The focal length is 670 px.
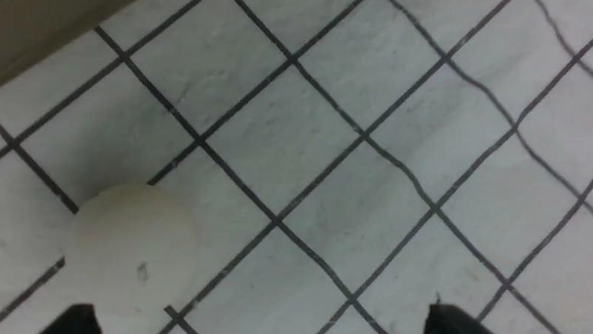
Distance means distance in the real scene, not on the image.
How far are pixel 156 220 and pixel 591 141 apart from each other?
0.672ft

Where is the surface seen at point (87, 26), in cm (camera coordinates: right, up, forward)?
(-5.0, 3.4, 16.0)

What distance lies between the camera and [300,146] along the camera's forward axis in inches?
10.56

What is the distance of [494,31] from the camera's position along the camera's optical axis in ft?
1.04

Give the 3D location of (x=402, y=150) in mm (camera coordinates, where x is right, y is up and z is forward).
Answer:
(44, 7, 284)

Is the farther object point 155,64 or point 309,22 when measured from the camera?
point 309,22

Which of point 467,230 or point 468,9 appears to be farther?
point 468,9

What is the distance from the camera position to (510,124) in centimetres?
30.7

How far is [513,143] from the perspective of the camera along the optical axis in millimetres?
305

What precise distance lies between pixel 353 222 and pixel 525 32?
0.13 meters

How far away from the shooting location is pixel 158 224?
0.783 ft

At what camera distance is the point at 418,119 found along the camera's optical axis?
0.29 metres

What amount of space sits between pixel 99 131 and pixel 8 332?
76 millimetres

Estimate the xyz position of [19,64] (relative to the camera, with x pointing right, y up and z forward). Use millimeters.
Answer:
(-63, 23, 150)

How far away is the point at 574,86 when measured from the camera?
1.070ft

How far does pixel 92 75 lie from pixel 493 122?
172 mm

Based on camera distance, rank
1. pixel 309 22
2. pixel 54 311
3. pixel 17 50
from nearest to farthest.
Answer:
pixel 17 50 < pixel 54 311 < pixel 309 22

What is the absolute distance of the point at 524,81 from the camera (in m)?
0.32

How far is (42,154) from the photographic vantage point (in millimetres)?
232

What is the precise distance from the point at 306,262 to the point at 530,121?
128mm

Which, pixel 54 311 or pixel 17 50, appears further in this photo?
pixel 54 311

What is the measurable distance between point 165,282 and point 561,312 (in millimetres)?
167

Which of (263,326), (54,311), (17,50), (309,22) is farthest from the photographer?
(309,22)
